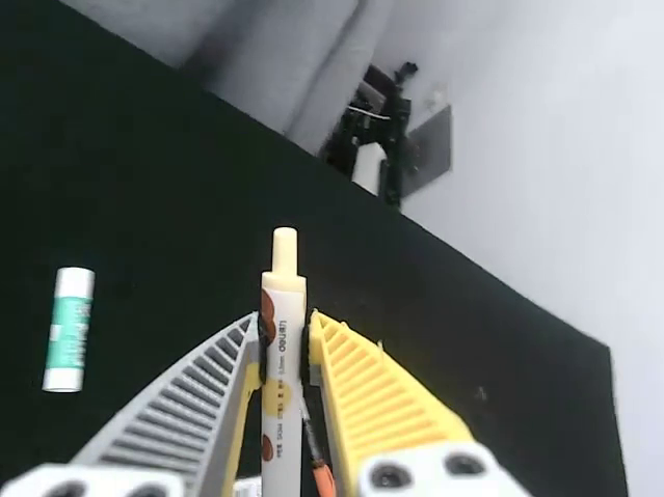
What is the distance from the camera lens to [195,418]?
90 millimetres

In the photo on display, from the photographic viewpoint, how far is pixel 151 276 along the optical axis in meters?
0.377

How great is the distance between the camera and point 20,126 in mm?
360

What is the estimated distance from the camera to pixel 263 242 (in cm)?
45.2

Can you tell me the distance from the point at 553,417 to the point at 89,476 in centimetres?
65.9

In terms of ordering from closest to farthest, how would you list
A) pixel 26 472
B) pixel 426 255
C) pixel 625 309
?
pixel 26 472
pixel 426 255
pixel 625 309

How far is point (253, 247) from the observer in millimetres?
444

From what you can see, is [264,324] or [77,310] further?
[77,310]

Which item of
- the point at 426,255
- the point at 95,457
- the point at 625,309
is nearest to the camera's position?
the point at 95,457

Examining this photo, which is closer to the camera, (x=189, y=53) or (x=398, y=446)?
(x=398, y=446)

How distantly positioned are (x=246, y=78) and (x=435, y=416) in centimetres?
51.4

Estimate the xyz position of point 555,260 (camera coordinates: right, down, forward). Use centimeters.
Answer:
(49.3, 2.7, 105.9)

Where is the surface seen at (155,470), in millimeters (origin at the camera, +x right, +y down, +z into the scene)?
(-28, 36, 76)

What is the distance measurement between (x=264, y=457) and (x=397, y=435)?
0.214 ft

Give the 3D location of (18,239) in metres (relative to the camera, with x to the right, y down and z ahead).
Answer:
(-0.223, -0.007, 0.331)

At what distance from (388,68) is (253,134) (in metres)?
1.707

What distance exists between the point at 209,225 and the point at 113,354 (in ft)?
0.450

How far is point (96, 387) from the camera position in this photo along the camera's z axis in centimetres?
32.6

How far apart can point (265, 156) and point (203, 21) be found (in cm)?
15.3

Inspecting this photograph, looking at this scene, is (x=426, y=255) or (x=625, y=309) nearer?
(x=426, y=255)

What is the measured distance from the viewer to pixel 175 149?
0.434m

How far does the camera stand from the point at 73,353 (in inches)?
12.73

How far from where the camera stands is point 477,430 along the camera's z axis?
1.731ft
